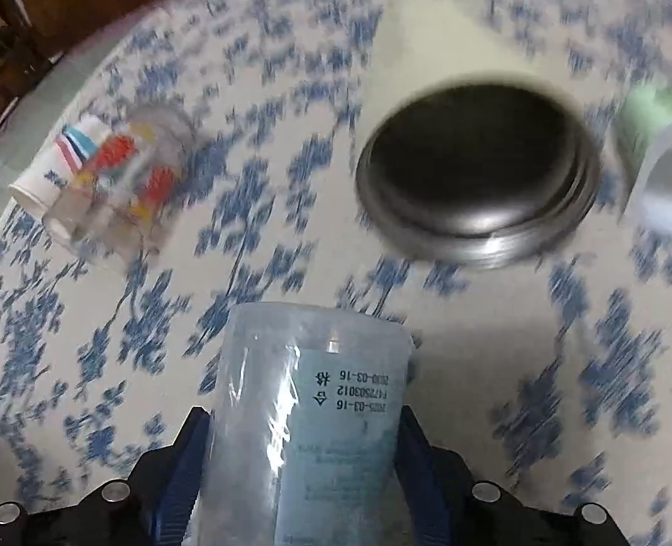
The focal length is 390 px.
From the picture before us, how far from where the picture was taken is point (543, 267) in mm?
155

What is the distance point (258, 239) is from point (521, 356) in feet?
0.455

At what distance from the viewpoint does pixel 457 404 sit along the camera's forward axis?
0.138 meters

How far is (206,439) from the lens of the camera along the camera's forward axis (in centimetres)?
9.5

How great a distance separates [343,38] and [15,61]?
177.4 centimetres

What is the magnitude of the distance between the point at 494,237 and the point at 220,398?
12.7 centimetres

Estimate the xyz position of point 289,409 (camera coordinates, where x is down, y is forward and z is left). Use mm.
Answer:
(31, 84, 10)

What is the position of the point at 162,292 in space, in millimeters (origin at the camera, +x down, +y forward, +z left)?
(9, 202, 96)

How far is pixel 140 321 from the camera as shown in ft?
0.642

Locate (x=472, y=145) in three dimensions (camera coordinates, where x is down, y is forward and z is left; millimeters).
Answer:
(-55, 151, -58)

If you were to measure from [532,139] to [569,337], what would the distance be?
83mm

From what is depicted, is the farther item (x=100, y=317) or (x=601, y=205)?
(x=100, y=317)

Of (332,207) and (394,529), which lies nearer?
(394,529)

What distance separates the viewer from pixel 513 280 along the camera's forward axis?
0.156m

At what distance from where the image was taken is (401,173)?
0.150 metres

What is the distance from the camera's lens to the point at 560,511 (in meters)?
0.107

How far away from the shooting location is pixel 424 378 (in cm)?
14.6

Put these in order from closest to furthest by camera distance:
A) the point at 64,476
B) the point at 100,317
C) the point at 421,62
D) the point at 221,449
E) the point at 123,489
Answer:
1. the point at 123,489
2. the point at 221,449
3. the point at 421,62
4. the point at 64,476
5. the point at 100,317

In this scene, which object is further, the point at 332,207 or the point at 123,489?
the point at 332,207

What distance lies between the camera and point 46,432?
17.7 centimetres

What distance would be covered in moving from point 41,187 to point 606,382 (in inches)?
13.67

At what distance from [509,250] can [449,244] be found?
1.06 inches

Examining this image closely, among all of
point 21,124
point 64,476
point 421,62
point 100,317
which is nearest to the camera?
point 421,62
